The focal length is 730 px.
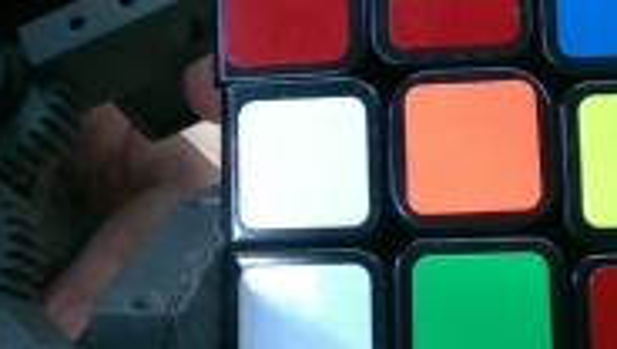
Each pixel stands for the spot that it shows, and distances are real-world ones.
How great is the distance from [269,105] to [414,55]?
1.7cm

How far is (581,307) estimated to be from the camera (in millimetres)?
73

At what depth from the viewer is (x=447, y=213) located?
77 millimetres

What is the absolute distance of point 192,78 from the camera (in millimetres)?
157

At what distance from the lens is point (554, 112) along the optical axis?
77mm

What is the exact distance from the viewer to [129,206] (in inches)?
7.14

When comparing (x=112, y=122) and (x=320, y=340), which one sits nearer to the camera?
(x=320, y=340)

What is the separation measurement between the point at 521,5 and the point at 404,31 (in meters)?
0.01

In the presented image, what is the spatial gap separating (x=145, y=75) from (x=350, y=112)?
3.09 inches

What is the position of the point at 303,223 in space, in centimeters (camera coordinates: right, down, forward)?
(0.0, 0.5, 8.1)

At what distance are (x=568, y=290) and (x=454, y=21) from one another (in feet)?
0.10

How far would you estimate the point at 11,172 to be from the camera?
0.14 metres

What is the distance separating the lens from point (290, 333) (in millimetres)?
79

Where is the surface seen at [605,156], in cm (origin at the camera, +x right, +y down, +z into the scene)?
(3.2, -0.2, 7.5)

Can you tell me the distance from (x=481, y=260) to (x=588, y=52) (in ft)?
0.08

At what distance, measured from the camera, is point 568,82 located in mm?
77

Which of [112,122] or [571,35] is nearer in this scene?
[571,35]

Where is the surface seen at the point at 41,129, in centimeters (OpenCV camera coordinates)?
(-4.6, -0.8, 13.6)

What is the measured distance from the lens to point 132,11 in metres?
0.14
